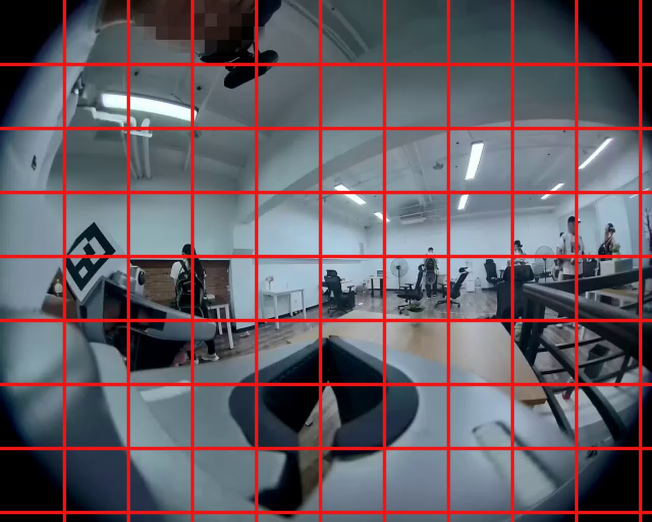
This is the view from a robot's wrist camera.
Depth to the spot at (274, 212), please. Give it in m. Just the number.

3.30

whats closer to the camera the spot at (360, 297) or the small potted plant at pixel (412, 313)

small potted plant at pixel (412, 313)

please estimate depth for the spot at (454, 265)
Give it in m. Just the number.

4.54

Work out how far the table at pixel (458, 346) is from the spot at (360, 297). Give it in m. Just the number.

4.89

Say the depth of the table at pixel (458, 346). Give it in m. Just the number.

0.55

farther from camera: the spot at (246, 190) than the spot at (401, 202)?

no

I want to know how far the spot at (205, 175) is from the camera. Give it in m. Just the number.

2.19

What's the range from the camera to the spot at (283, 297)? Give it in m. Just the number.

3.47

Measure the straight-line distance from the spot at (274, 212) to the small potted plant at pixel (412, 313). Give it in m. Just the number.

3.29

